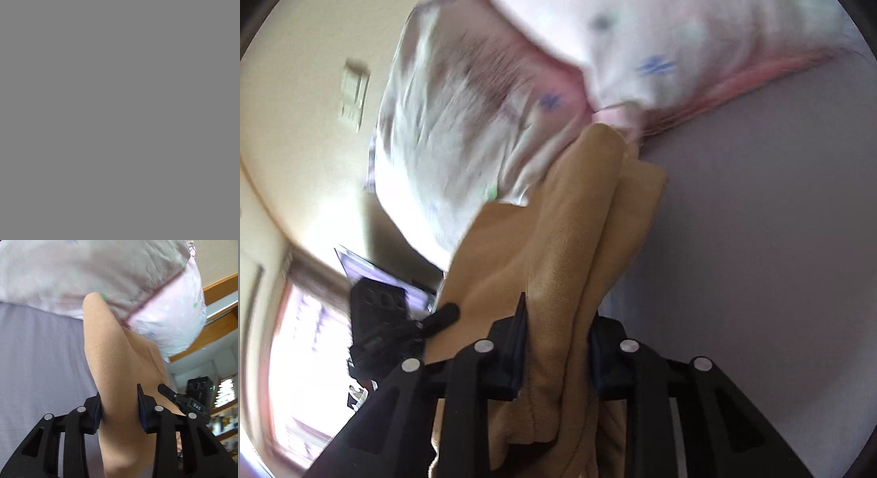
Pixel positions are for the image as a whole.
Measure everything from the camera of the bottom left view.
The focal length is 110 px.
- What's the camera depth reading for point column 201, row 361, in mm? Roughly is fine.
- That's 3175mm.
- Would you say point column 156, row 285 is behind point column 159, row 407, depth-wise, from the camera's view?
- Yes.
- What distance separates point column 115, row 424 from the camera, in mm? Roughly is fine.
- That's 91mm.
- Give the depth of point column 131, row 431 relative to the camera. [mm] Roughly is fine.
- 89mm, roughly.
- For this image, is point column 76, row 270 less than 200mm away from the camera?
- Yes.
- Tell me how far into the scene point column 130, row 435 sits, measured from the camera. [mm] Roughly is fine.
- 87mm or so.
